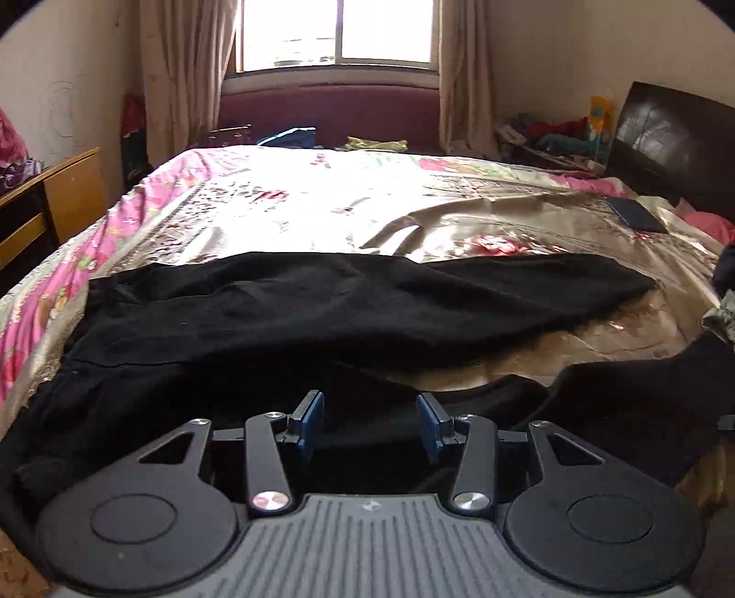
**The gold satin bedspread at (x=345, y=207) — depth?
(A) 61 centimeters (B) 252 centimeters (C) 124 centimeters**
(A) 61 centimeters

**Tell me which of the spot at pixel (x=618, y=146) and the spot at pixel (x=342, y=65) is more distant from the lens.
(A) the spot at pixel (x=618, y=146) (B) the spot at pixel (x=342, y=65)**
(B) the spot at pixel (x=342, y=65)

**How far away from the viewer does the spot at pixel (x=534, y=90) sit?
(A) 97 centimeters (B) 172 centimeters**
(B) 172 centimeters

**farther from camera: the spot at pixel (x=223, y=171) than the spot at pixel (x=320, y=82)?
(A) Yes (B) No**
(B) No

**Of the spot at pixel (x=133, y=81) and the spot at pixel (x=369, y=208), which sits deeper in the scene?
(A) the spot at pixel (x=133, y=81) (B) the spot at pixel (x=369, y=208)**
(A) the spot at pixel (x=133, y=81)

